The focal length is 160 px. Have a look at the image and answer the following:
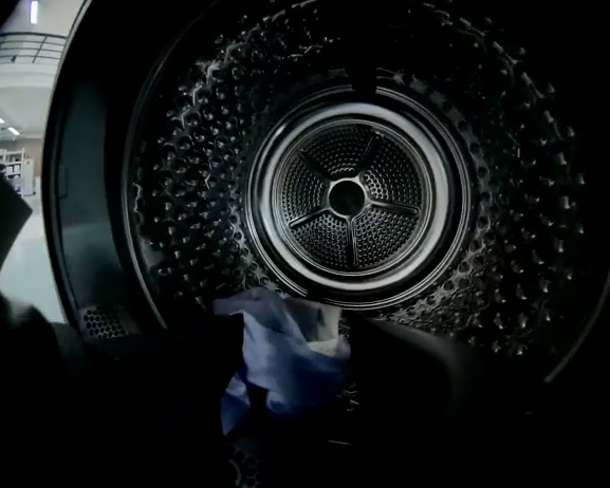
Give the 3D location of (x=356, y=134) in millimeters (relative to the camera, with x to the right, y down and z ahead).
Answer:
(135, -274, 348)

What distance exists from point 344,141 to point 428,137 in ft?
0.676

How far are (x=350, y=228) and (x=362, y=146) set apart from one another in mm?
217

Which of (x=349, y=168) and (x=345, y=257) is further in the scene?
(x=345, y=257)

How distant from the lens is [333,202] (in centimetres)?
42.0

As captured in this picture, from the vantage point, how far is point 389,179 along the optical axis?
0.363 metres

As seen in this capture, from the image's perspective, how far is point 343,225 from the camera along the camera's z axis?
428 mm

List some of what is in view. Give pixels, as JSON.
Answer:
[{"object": "crumpled pale blue garment", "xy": [278, 355]}]

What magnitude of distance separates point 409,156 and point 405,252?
23.8cm

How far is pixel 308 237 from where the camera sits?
45.3 cm

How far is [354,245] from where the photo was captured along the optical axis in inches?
16.84

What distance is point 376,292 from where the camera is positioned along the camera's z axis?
1.313ft

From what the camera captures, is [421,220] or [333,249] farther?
[333,249]

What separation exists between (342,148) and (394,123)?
5.73 inches

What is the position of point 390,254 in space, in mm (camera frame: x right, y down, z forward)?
(223, 27, 394)

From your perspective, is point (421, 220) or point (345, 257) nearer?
point (421, 220)

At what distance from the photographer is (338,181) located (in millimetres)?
402

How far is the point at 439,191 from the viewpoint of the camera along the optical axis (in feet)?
1.012
